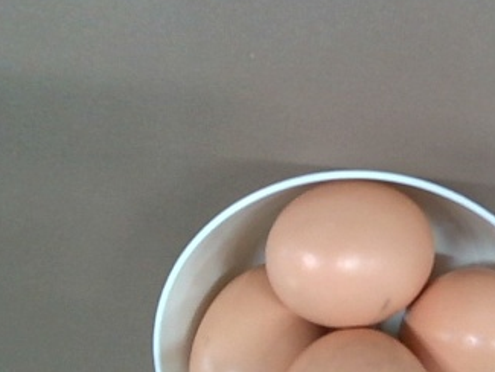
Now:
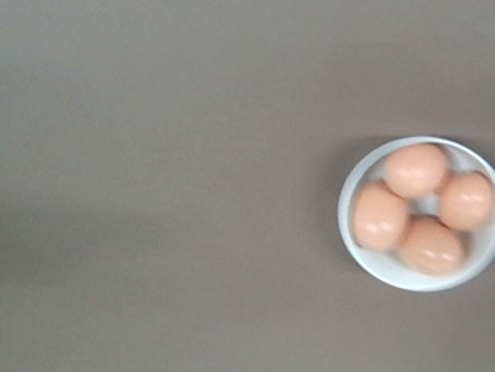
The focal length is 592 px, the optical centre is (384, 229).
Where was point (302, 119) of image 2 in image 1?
[115, 107]
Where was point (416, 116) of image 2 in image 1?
[375, 125]
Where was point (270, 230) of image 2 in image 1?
[48, 343]
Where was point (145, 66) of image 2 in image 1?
out of view
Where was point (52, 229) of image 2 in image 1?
out of view
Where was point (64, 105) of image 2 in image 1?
out of view
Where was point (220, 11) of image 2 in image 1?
out of view
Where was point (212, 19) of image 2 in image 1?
out of view
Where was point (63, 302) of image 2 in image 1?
out of view
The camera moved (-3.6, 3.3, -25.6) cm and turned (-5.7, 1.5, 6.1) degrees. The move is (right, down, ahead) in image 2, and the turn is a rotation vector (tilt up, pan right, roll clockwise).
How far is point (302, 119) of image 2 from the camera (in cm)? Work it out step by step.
In image 1: (115, 107)
Lens distortion: small
With the camera's turn undone = (115, 107) rotated by (5.7, -1.5, -6.1) degrees = (74, 74)
Shift in x = 74 − 302 = -228 px
Pixels from centre = 74 − 384 = -310 px
Depth = (focal length × move right − pixels from centre × move ahead) / shift = (592 × (-3.6) − (-310) × (-25.6)) / (-228) = (-2131.2 − 7936) / (-228) = -10067.2 / (-228) = 44.2 cm
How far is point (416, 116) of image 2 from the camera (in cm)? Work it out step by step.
In image 1: (375, 125)
Lens distortion: small
With the camera's turn undone = (375, 125) rotated by (5.7, -1.5, -6.1) degrees = (345, 65)
Shift in x = 345 − 416 = -71 px
Pixels from centre = 345 − 384 = -39 px
Depth = (focal length × move right − pixels from centre × move ahead) / shift = (592 × (-3.6) − (-39) × (-25.6)) / (-71) = (-2131.2 − 998.4) / (-71) = -3129.6 / (-71) = 44.1 cm
